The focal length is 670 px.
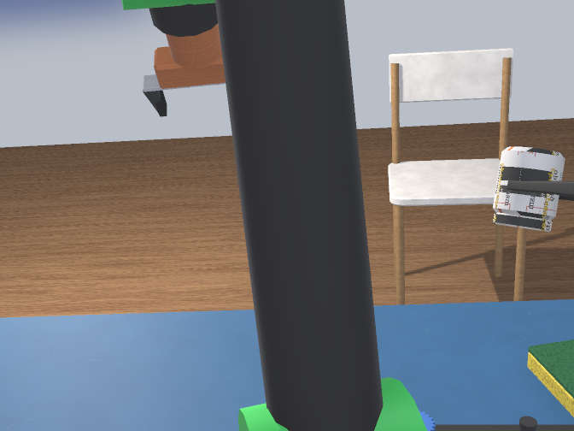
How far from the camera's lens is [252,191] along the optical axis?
1.286 feet

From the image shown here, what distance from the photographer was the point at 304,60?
0.368 m

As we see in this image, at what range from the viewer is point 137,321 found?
930 mm

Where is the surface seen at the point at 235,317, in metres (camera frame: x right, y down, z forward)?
(-0.070, 0.139, 0.919)

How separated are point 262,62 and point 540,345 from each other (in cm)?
53.4

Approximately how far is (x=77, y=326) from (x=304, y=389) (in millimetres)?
608

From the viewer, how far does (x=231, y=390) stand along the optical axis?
0.760 meters

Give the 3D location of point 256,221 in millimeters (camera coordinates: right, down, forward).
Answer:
(-18, 3, 394)

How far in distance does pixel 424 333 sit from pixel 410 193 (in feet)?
4.348

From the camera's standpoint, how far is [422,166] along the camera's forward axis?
7.907 ft

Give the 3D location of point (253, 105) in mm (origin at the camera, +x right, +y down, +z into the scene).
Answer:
(-19, -61, 377)

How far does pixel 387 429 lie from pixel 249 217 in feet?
0.512

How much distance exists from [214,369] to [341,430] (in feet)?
1.381

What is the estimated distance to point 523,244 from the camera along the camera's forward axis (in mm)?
2113

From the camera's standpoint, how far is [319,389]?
1.303 ft

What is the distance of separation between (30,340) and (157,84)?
39.5 cm

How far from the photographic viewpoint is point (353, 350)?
40.0 centimetres

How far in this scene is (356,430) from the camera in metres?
0.406
